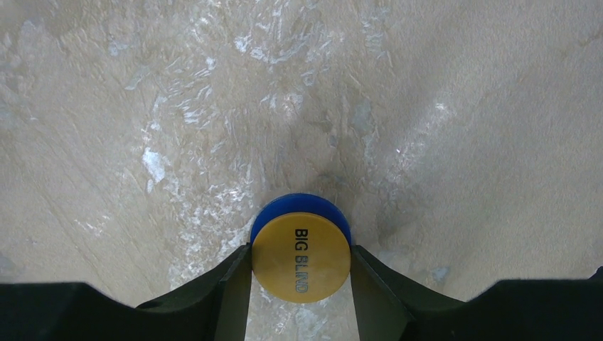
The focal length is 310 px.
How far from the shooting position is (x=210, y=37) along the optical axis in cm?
12.8

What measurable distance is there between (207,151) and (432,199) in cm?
10.7

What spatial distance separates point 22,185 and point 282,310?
14.3cm

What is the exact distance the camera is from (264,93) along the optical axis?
5.27 inches

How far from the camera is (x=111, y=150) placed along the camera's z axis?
0.468 ft

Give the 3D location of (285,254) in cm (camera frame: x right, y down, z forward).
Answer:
(-0.9, 3.5, 13.4)

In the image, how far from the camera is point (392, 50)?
12.8 cm

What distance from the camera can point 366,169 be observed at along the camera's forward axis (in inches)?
5.60

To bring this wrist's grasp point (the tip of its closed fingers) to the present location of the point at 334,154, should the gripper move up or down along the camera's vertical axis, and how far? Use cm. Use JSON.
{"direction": "up", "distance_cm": 4.5}

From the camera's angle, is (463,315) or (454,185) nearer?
(463,315)

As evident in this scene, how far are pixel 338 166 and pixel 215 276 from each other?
7.2cm

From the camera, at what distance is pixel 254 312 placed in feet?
0.546

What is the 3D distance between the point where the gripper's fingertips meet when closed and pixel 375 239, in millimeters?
37

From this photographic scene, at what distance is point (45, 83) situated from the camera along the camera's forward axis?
0.442 ft

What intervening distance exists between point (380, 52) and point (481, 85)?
4.6cm

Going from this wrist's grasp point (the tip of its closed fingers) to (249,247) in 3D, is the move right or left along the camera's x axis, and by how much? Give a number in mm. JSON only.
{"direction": "left", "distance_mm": 22}

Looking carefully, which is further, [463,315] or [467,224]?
[467,224]

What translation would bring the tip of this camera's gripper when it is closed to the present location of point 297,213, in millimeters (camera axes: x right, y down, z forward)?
(-2, -20, -17)

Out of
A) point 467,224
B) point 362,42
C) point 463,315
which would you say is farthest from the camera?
point 467,224

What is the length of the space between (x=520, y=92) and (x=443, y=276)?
0.094 metres

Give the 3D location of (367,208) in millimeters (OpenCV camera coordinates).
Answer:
(29, 16, 148)

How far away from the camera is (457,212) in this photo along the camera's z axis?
14.7 cm

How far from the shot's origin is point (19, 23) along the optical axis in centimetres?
12.8

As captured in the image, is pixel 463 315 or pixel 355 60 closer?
pixel 463 315

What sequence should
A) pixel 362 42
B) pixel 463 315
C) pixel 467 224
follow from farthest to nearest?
pixel 467 224
pixel 362 42
pixel 463 315

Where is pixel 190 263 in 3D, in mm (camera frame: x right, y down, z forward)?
(-60, 46, 158)

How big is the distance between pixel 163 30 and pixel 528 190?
17.8 centimetres
